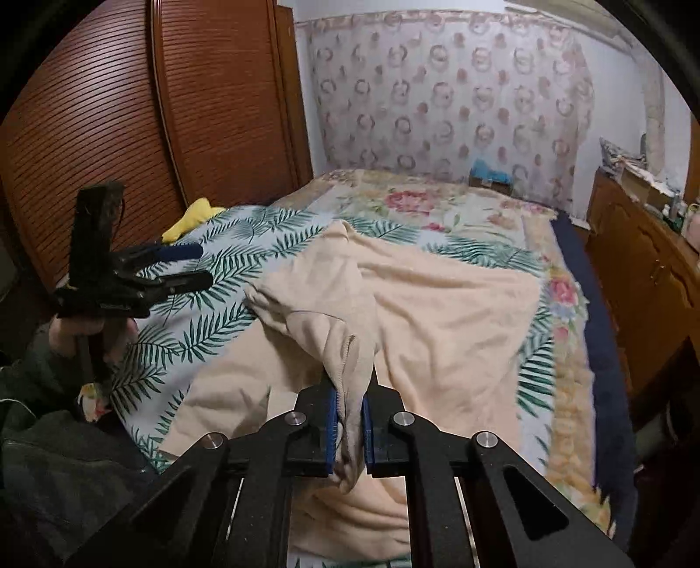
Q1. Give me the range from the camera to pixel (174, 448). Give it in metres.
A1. Pixel (174, 448) sits about 0.164 m away.

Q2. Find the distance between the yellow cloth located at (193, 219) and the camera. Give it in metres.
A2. Estimated at 0.709 m.

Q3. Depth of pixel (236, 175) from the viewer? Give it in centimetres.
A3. I'd say 107.1 cm.

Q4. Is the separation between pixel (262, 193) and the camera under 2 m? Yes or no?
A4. Yes.

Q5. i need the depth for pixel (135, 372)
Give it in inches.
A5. I'd estimate 9.5 in.

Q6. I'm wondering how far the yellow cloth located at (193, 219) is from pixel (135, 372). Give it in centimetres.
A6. I'd say 61.2 cm.

